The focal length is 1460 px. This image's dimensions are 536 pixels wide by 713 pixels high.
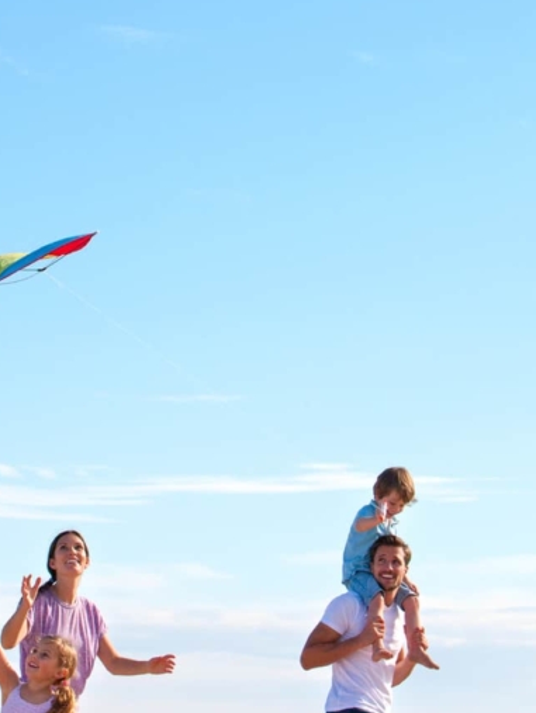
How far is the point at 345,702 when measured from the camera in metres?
6.67

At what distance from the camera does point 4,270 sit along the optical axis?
861cm

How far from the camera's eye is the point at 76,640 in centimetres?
676

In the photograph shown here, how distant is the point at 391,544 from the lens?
691 centimetres

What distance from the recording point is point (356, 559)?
7.10m

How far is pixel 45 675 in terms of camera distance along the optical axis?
638cm

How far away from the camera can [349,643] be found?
21.8 feet

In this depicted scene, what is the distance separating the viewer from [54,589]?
6785 millimetres

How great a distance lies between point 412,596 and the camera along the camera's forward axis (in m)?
6.97

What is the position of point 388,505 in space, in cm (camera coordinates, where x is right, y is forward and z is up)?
(59, 713, -73)
